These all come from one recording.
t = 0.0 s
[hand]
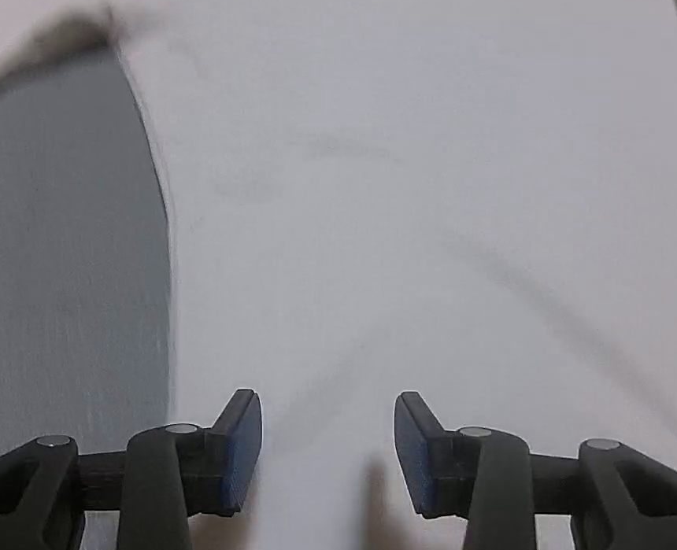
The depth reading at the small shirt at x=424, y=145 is 29.3 centimeters.
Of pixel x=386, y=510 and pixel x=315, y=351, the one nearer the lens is pixel x=386, y=510.
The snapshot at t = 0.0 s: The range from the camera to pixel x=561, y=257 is 26.4 centimeters.
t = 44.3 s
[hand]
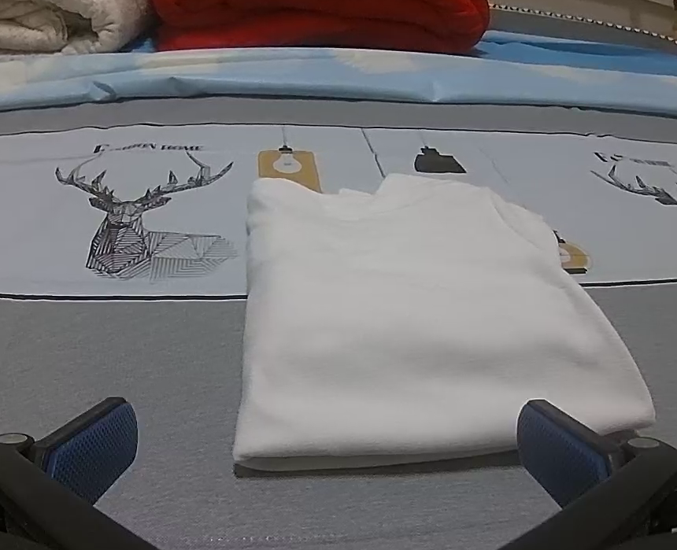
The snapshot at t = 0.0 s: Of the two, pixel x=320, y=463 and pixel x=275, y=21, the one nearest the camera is pixel x=320, y=463.
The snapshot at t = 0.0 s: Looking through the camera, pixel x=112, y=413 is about 20.4 centimeters away.
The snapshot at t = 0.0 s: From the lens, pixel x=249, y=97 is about 29.8 centimeters away.
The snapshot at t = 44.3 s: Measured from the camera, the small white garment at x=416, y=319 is 35.4 centimeters away.
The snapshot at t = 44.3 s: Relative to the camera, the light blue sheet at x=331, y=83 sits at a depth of 79.4 centimeters.
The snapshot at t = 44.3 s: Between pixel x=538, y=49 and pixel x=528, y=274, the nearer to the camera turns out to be pixel x=528, y=274.
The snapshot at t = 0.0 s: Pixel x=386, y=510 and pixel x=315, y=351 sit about 6.7 centimeters from each other.
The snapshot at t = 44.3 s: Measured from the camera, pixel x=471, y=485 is 31.3 centimeters away.
